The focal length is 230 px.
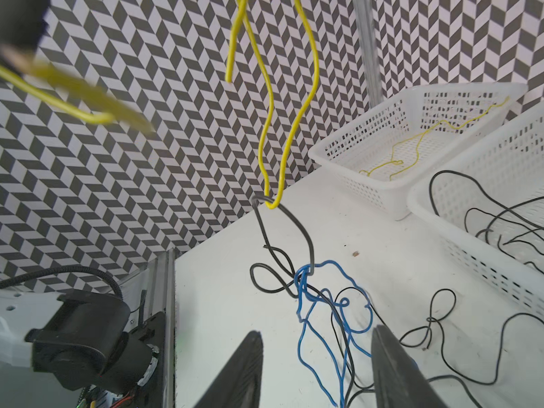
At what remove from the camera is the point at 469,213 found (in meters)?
0.304

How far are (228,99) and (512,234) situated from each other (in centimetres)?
60.9

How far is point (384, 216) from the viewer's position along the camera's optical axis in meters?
0.410

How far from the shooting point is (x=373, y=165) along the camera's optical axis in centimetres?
56.8

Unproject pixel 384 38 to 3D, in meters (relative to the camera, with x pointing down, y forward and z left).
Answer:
(-0.418, 0.583, -0.304)

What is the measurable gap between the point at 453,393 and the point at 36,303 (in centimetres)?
46.8

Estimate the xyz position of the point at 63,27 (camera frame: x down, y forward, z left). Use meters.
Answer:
(-0.291, 0.471, 0.360)

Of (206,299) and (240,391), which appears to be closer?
(240,391)

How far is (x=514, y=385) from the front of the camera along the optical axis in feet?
0.582

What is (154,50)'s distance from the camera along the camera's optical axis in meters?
0.516

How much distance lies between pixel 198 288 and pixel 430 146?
616mm

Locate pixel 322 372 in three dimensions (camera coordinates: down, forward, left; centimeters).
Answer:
(19.8, 27.4, -6.4)

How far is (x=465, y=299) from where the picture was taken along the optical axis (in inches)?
9.82

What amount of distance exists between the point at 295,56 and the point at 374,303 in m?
0.576

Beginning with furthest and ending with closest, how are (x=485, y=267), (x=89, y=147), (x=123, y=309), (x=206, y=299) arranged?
(x=89, y=147) → (x=206, y=299) → (x=123, y=309) → (x=485, y=267)

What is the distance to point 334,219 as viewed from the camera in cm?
46.8

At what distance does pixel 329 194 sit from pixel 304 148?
212 mm

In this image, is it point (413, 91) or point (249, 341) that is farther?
point (413, 91)

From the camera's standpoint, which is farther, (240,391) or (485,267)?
(485,267)

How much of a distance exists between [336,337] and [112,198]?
0.565 m

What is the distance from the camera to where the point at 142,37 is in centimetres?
50.4

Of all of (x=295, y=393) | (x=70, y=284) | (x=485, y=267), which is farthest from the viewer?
(x=70, y=284)

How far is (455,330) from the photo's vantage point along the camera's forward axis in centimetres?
23.5
